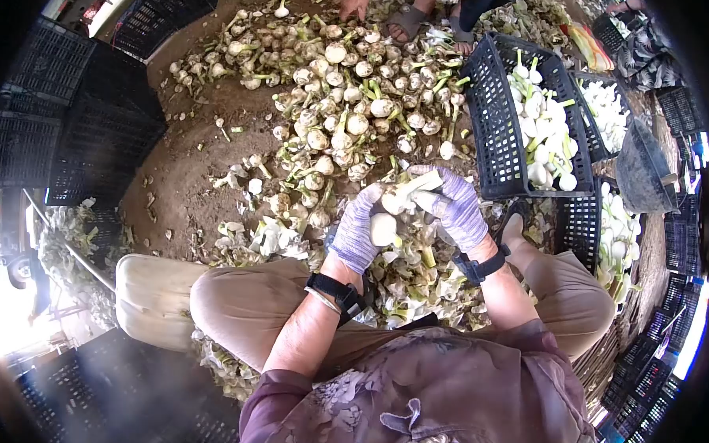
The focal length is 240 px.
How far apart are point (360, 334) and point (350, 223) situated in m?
0.198

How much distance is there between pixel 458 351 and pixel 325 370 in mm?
219

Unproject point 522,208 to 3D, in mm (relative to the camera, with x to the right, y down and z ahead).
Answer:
(517, -39, 611)

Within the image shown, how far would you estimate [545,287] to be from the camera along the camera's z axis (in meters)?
0.372

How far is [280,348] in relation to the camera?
0.283 meters

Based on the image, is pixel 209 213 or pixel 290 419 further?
pixel 209 213

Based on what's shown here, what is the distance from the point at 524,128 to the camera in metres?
0.500

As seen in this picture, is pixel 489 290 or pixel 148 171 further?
pixel 148 171

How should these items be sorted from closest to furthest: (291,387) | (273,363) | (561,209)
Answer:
(291,387) → (273,363) → (561,209)

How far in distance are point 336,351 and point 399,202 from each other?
25.5 centimetres

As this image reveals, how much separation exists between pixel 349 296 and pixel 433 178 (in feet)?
0.643

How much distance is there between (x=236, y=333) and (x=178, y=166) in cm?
70.9

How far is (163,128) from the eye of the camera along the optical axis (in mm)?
680

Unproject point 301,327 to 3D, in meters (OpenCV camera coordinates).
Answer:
(-0.070, 0.142, 0.296)

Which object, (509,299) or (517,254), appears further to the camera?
(517,254)

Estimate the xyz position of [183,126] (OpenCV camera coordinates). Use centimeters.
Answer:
(-62.3, -35.0, 67.4)

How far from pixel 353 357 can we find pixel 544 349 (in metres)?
0.289

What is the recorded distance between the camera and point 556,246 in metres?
0.630

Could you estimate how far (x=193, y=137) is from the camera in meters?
0.677

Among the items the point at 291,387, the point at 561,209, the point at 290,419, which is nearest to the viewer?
the point at 290,419

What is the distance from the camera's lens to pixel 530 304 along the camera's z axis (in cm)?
26.8

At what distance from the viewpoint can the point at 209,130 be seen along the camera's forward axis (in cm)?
67.0

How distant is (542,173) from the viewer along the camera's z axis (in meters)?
0.479
